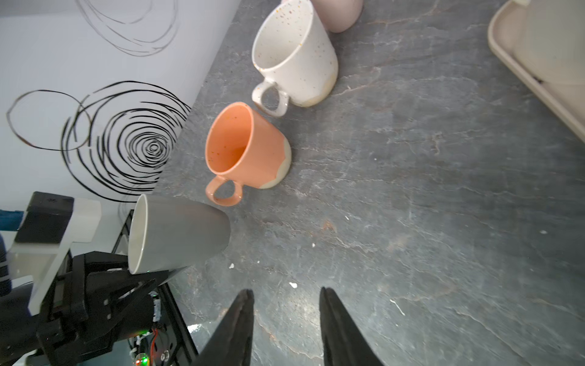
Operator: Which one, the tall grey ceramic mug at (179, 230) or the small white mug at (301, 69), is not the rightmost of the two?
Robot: The tall grey ceramic mug.
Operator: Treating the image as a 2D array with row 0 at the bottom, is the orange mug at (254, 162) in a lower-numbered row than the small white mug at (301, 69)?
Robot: Yes.
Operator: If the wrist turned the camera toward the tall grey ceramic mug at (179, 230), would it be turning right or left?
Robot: Left.
